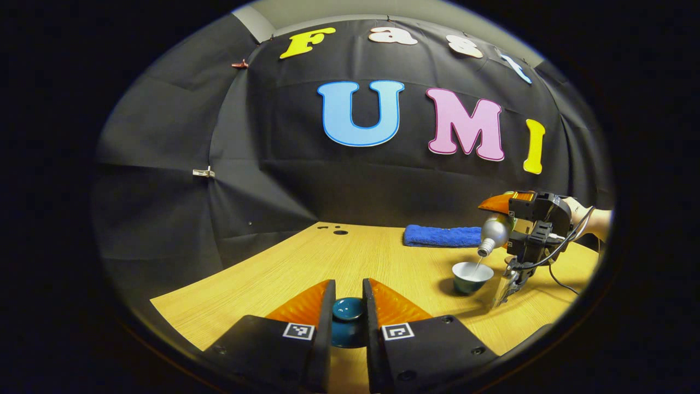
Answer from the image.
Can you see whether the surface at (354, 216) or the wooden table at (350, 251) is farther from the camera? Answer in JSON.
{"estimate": "surface at (354, 216)"}
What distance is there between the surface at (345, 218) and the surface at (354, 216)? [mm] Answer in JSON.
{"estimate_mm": 41}
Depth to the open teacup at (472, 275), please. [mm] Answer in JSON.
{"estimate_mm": 242}
